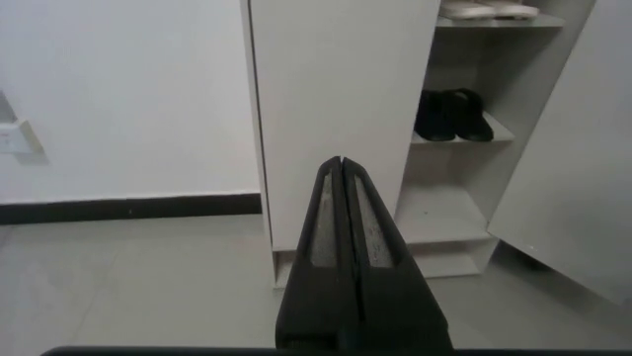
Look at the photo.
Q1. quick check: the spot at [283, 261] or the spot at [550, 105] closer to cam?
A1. The spot at [550, 105].

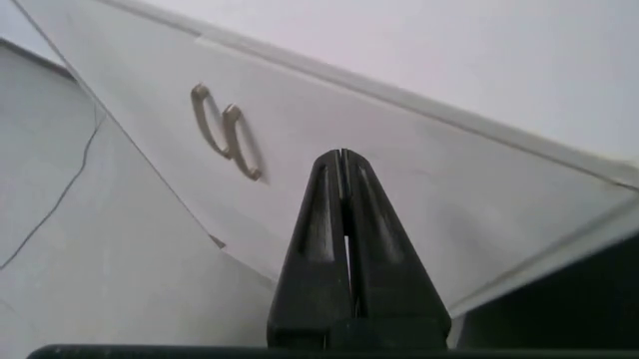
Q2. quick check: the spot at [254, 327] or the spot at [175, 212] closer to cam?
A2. The spot at [254, 327].

